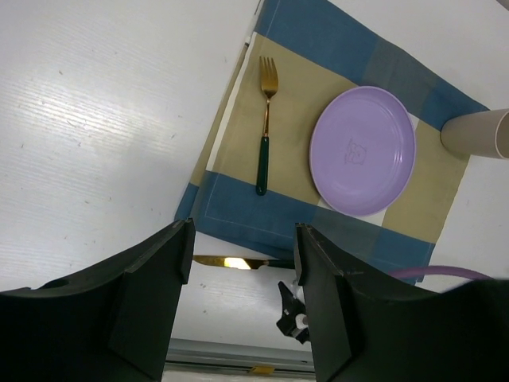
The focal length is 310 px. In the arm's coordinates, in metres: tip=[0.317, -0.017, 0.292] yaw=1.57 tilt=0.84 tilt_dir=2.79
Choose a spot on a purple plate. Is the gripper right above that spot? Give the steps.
Purple plate: pixel (363, 141)
Going straight down, the gripper lands at: (172, 184)
Offset right in the image ~ 0.295 m
Offset up in the image ~ 0.065 m
Image right, in the arm's axes = (cos(yaw), sin(yaw)) = (cos(1.57), sin(1.57)) = (0.001, 1.000)
Image up, in the arm's axes = (-sin(yaw), cos(yaw)) = (-1.000, 0.001)
Move = offset right * image right + offset up * image up = 0.295 * (0.001, 1.000) + 0.065 * (-1.000, 0.001) = (-0.065, 0.295) m
Goal = tip + move = (0.317, -0.017) + (-0.065, 0.295) = (0.252, 0.278) m
Length of the move = sqrt((-0.065)**2 + 0.295**2) = 0.302 m
Lined up (within 0.02 m)? 0.302 >= 0.02, so no
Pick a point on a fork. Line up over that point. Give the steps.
Fork: pixel (269, 81)
Going straight down, the gripper lands at: (172, 184)
Offset right in the image ~ 0.127 m
Offset up in the image ~ 0.138 m
Image right, in the arm's axes = (cos(yaw), sin(yaw)) = (cos(1.57), sin(1.57)) = (0.001, 1.000)
Image up, in the arm's axes = (-sin(yaw), cos(yaw)) = (-1.000, 0.001)
Move = offset right * image right + offset up * image up = 0.127 * (0.001, 1.000) + 0.138 * (-1.000, 0.001) = (-0.138, 0.127) m
Goal = tip + move = (0.317, -0.017) + (-0.138, 0.127) = (0.179, 0.110) m
Length of the move = sqrt((-0.138)**2 + 0.127**2) = 0.188 m
Lined up before the move (within 0.02 m)? 0.188 >= 0.02, so no
